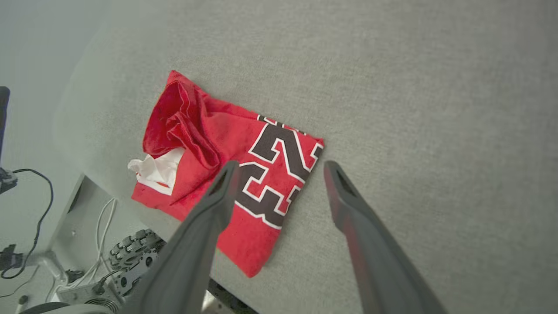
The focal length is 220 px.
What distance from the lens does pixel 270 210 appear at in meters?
0.20

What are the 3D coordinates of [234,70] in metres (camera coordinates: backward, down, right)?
(-0.281, -0.110, -0.057)

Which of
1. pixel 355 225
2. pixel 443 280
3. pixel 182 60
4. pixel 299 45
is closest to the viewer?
pixel 355 225

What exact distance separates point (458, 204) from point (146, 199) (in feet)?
1.13

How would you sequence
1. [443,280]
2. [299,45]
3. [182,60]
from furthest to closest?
1. [182,60]
2. [299,45]
3. [443,280]

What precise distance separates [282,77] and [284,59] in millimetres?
25

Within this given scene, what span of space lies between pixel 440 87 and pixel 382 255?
0.19 meters

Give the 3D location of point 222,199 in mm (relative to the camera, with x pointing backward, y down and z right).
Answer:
(-80, 17, -21)

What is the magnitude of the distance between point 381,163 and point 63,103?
663 mm

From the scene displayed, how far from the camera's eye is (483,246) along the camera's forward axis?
15.6 cm

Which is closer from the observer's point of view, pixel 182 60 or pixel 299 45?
pixel 299 45

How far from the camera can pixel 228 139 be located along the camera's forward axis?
22.5 cm

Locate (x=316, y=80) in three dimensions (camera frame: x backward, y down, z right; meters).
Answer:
(-0.233, -0.081, 0.042)

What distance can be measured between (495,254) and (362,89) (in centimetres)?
17.3

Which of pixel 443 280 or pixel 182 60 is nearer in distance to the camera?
pixel 443 280

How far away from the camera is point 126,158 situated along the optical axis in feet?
1.11

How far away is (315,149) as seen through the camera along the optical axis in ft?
0.67

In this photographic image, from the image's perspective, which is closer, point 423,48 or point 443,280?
point 443,280

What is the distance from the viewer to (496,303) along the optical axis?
0.15 meters

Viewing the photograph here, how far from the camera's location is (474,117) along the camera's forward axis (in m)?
0.17

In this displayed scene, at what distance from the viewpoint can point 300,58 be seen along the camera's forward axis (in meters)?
0.25

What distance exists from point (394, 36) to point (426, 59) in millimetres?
41

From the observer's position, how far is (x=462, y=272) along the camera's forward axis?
0.16 m
